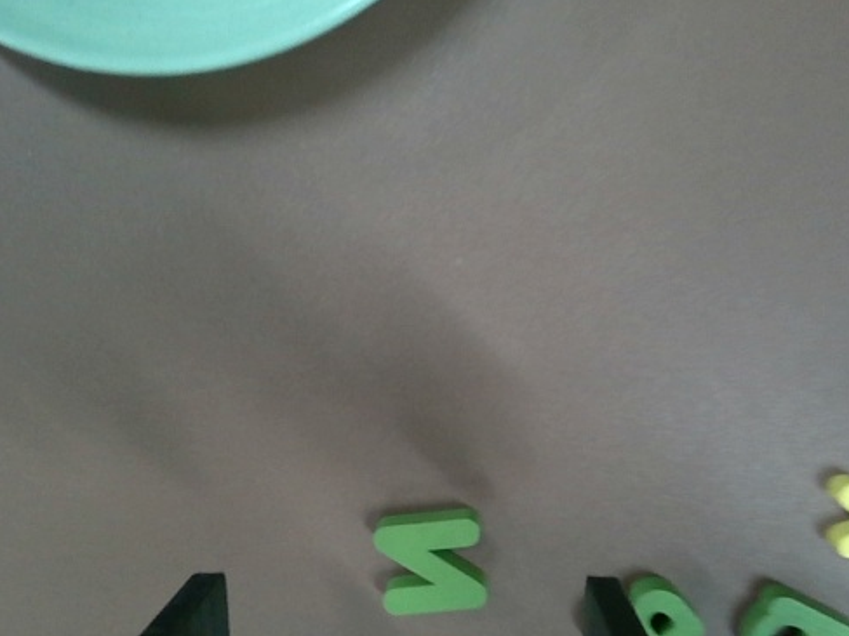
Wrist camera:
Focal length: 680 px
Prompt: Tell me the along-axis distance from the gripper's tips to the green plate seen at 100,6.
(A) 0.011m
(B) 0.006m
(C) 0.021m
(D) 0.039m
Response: C

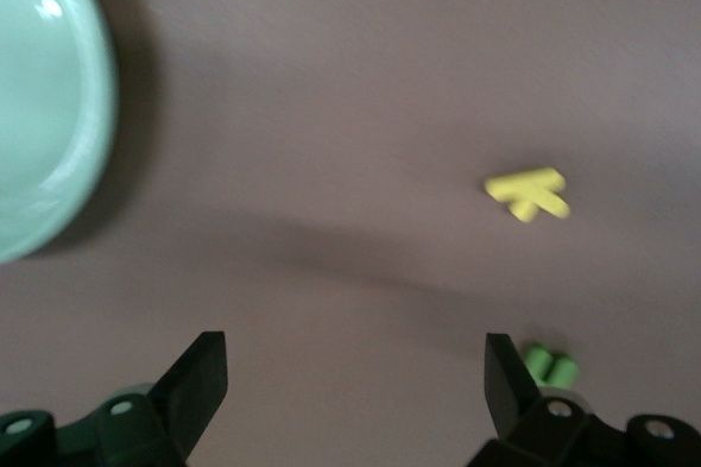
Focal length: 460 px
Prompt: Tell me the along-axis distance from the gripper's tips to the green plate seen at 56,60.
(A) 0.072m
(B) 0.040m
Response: A

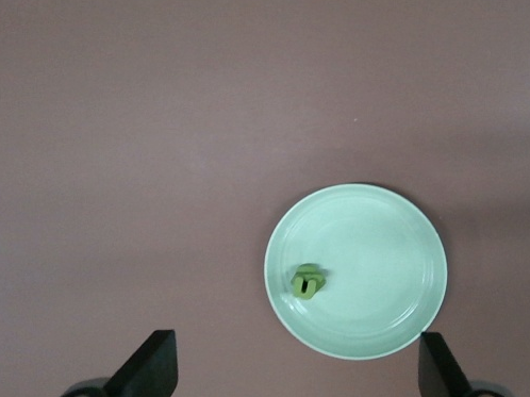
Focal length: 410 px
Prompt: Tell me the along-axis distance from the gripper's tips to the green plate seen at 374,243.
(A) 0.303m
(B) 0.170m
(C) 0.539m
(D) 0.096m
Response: A

